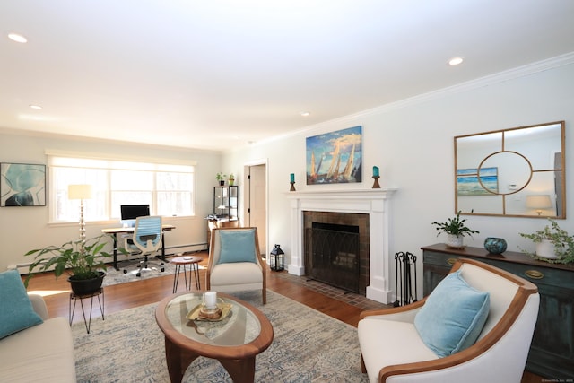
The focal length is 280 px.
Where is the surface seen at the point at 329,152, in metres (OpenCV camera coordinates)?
(0.65, -0.59, 4.30)

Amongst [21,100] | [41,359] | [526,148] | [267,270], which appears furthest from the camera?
[267,270]

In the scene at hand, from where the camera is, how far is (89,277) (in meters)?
2.60

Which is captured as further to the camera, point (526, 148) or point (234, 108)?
point (234, 108)

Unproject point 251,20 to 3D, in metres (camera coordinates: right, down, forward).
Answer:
(-0.23, -1.12, 1.85)

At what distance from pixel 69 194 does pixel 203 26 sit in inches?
164

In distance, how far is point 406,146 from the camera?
339 centimetres

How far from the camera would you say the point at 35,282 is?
4.46 metres

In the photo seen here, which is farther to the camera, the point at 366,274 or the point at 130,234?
the point at 130,234

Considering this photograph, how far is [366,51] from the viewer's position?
2254 millimetres

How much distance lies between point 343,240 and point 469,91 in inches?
91.8

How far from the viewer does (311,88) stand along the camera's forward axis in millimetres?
3006

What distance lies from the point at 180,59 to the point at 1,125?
14.0ft

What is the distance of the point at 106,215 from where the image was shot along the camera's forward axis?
566 cm

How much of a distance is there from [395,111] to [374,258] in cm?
186

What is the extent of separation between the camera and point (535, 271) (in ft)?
6.93

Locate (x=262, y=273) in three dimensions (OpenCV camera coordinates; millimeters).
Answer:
(-298, 987, 3414)

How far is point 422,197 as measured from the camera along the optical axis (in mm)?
3225

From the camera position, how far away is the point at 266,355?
7.59 feet

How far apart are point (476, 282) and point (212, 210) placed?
20.4ft

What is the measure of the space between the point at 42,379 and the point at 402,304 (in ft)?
10.4

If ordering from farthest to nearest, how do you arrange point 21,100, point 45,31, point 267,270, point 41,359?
1. point 267,270
2. point 21,100
3. point 45,31
4. point 41,359

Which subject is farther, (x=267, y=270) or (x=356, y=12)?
(x=267, y=270)
